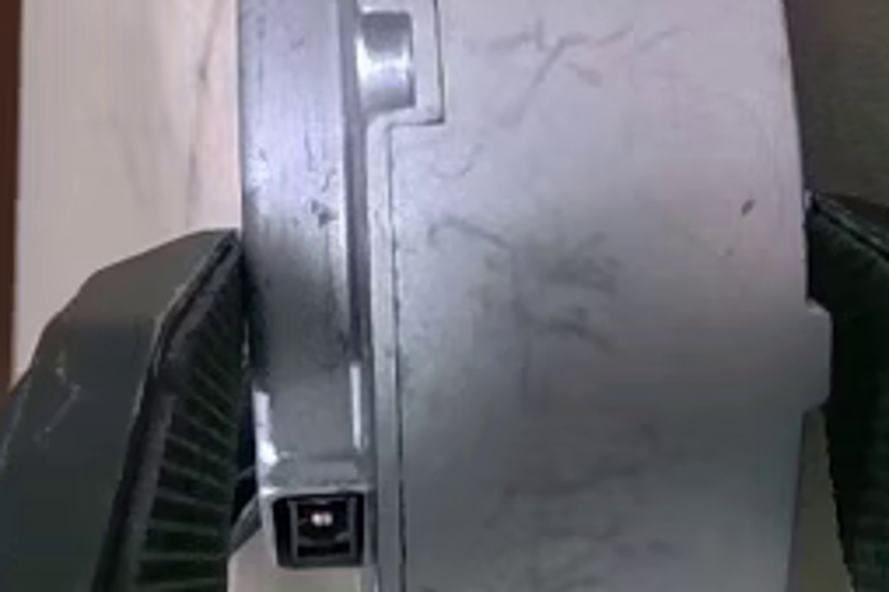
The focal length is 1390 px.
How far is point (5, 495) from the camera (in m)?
0.068
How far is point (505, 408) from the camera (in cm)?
8.2
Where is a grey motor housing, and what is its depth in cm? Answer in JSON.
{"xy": [544, 338], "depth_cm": 8.1}
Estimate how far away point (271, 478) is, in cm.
10.0
